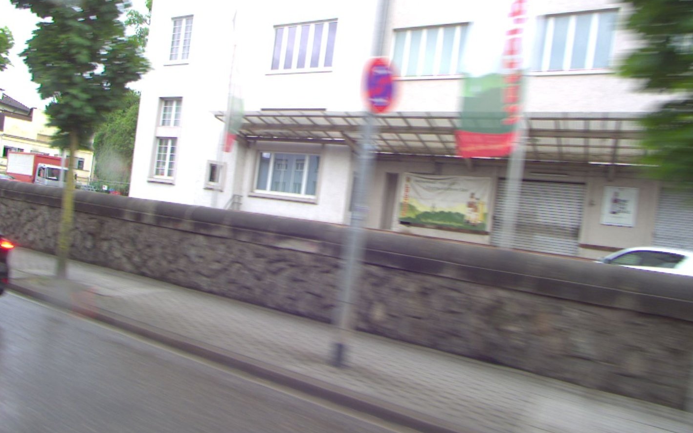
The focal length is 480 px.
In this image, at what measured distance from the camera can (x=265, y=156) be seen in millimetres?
22697

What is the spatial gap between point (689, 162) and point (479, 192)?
15.4 metres

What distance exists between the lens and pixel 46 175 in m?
33.9

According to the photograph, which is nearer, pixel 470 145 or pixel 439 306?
pixel 439 306

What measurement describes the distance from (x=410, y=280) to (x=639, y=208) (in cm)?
1344

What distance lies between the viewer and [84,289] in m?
7.36

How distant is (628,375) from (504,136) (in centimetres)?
353

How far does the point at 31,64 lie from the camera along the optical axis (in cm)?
748

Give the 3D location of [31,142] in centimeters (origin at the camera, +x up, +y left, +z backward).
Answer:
(910, 4017, -5866)

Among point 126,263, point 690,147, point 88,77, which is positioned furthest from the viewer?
point 126,263

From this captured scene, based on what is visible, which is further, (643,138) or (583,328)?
(583,328)

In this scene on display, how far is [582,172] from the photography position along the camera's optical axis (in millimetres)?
17785

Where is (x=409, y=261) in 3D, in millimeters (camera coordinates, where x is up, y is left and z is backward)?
(-599, -869, -6798)

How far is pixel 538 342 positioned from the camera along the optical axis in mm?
5996

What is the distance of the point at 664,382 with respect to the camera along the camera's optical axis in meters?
5.46

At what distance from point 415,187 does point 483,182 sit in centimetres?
270

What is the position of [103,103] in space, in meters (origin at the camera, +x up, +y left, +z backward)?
(1.72, 3.84, -7.38)

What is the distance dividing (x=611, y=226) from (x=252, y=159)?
47.8ft

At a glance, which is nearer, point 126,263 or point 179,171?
point 126,263

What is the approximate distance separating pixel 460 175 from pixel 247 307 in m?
13.5

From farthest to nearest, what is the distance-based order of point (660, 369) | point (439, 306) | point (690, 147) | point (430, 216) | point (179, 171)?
point (179, 171), point (430, 216), point (439, 306), point (660, 369), point (690, 147)

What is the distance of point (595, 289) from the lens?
579 cm

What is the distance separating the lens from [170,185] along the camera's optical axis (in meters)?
21.9
